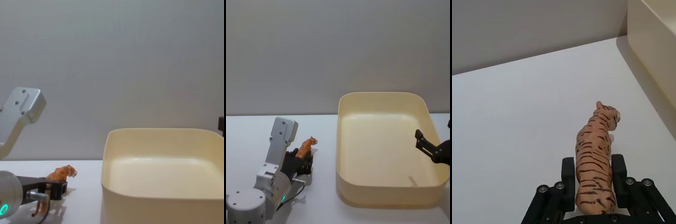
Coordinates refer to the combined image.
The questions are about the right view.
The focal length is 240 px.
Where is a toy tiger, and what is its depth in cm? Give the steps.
Pixel: (597, 137)
Edge pixels: (576, 157), (610, 158)
Size in pixels = sqrt((610 - 576)**2 + (158 - 157)**2) = 34 px
Physical size ~ 2.3 cm
Distance from the camera = focal length * physical size / size in pixels = 240 * 2.3 / 34 = 16.2 cm
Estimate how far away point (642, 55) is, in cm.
26.1
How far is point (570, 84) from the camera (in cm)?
25.9
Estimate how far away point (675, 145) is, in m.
0.211
